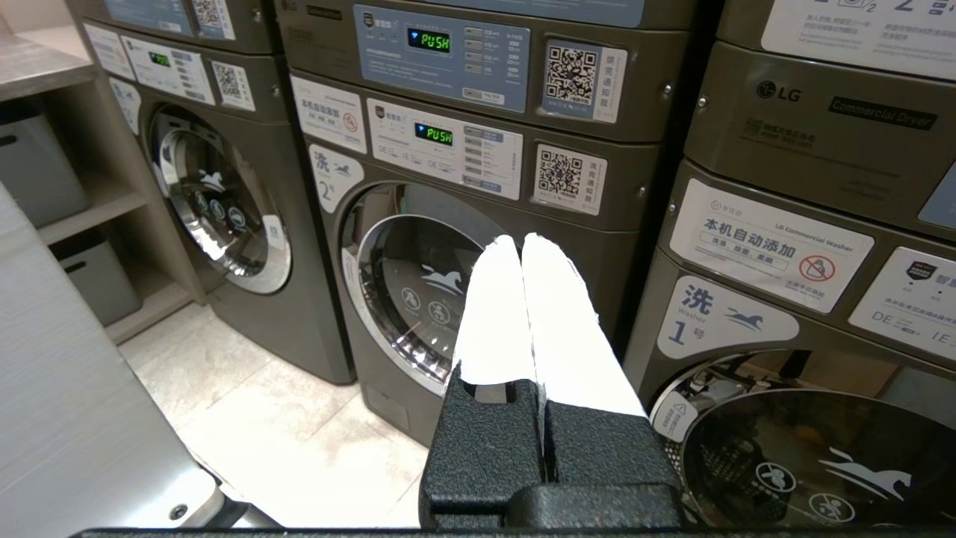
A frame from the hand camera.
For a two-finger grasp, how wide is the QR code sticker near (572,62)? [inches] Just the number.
2.4
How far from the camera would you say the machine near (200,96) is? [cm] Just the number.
104.1
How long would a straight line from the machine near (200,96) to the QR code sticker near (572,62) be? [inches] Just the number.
34.1
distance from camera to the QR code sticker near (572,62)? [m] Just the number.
0.583
